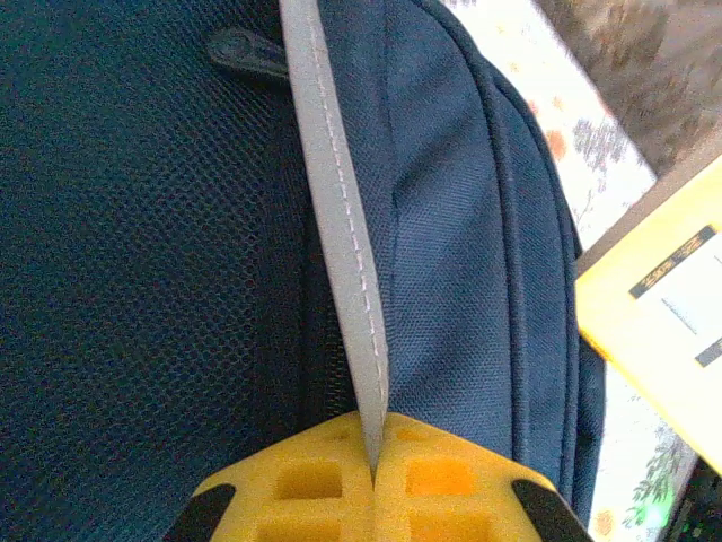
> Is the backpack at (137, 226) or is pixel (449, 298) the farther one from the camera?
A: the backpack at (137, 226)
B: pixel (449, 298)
B
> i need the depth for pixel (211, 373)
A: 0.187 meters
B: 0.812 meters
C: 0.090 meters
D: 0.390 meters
C
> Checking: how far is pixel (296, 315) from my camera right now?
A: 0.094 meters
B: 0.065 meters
A
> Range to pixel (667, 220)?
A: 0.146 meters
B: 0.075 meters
A
